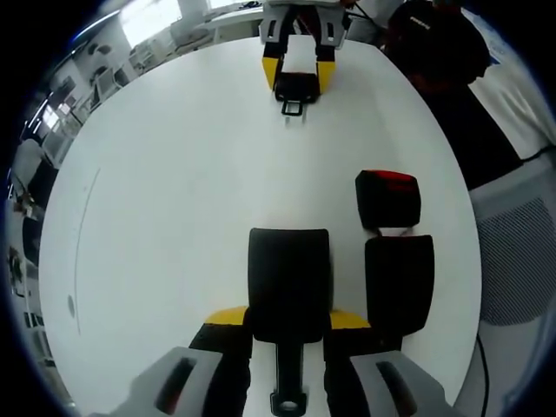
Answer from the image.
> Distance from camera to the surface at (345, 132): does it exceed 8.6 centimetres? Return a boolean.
True
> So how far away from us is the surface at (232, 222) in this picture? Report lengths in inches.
About 5.7 inches.
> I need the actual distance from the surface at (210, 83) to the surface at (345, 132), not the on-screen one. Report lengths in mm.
approx 222 millimetres
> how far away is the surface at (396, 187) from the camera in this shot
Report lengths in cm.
About 11.9 centimetres.
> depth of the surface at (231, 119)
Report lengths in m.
0.180 metres, roughly.
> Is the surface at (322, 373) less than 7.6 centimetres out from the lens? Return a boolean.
False
